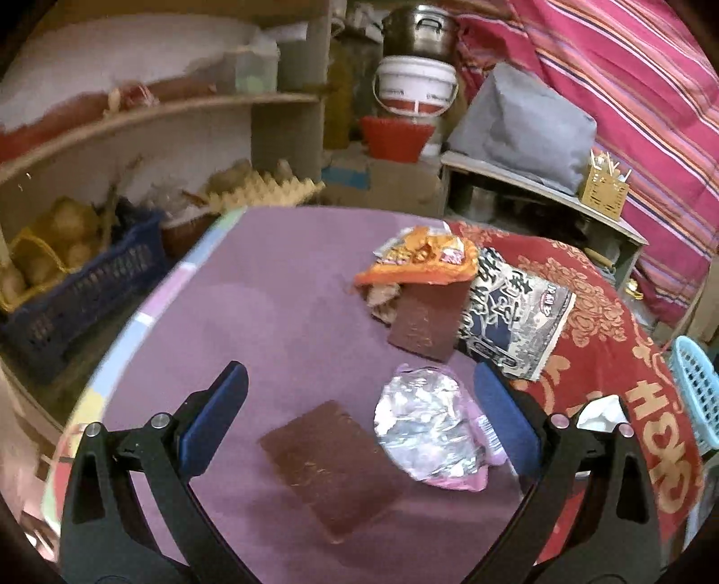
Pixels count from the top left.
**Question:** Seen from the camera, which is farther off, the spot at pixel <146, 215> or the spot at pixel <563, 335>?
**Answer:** spot at pixel <146, 215>

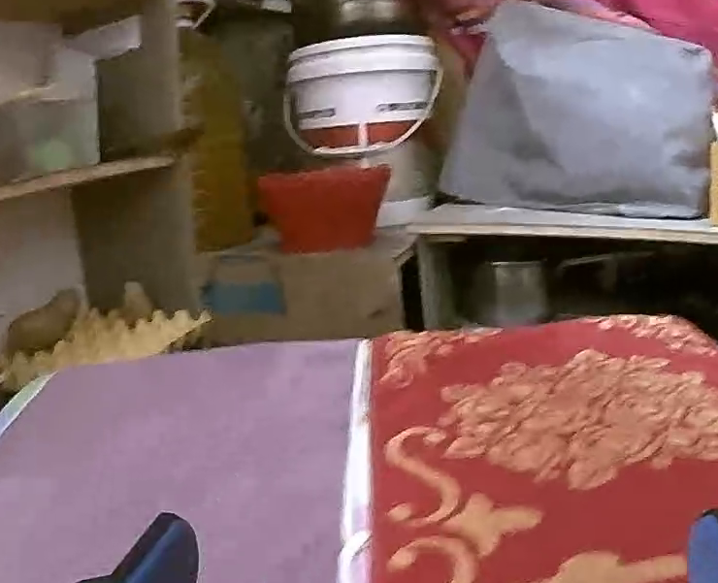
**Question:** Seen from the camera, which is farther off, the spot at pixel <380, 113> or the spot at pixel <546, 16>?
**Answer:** spot at pixel <380, 113>

